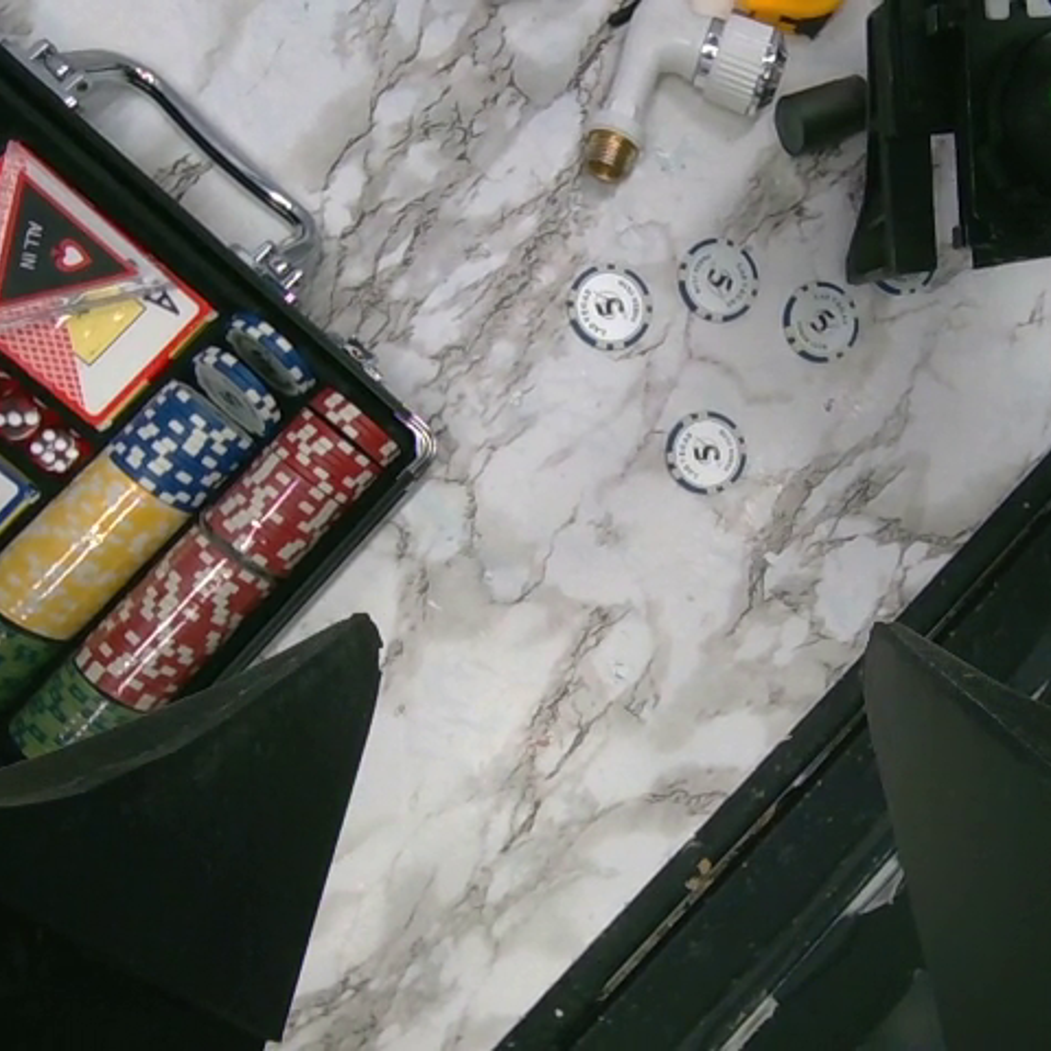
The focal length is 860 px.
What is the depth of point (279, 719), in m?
0.110
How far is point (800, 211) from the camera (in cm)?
42.9
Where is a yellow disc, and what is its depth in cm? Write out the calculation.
Pixel: (68, 563)
Edge pixels: (13, 622), (141, 487)
Size in the image = √((141 - 13)² + (622 - 487)²) = 186 px
Physical size ≈ 6.7 cm
Distance from the camera = focal length × physical size / size in the image = 860 × 6.7 / 186 = 31.0 cm
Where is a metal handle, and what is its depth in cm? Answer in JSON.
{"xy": [73, 75], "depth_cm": 32.2}
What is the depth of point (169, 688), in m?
0.335
